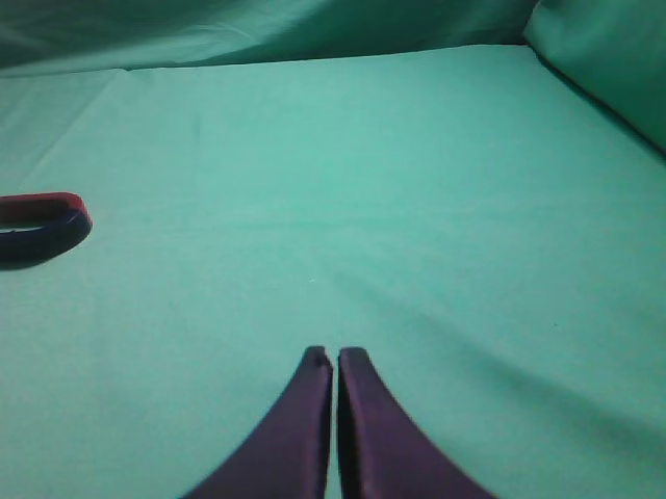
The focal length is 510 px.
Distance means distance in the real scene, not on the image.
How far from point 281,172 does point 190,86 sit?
0.25 meters

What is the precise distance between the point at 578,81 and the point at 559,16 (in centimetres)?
9.4

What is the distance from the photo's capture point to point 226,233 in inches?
14.82

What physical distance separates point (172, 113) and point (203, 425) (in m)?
0.39

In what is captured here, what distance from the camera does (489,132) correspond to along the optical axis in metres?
0.47

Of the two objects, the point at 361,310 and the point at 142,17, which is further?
the point at 142,17

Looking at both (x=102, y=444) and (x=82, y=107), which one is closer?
(x=102, y=444)

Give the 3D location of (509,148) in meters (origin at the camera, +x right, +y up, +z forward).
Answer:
(0.151, 0.072, 0.445)

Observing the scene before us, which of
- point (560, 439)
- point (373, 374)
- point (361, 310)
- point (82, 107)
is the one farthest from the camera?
point (82, 107)

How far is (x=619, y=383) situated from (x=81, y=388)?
27.8 centimetres

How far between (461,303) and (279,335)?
11.0cm

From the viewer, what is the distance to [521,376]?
263mm

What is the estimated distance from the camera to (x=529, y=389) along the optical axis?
256 millimetres

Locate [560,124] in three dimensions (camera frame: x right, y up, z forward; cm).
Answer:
(20.6, 9.8, 47.1)

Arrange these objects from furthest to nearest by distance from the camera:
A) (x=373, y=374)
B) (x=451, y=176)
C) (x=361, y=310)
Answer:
(x=451, y=176) → (x=361, y=310) → (x=373, y=374)

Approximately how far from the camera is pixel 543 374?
0.862 ft

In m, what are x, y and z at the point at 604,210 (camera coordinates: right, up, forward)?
(0.191, 0.014, 0.365)

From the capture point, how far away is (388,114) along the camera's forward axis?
1.687 feet

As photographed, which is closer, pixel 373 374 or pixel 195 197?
pixel 373 374

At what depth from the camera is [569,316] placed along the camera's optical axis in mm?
292

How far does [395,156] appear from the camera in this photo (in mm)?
448

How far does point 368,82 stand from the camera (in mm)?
583

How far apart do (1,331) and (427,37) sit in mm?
570
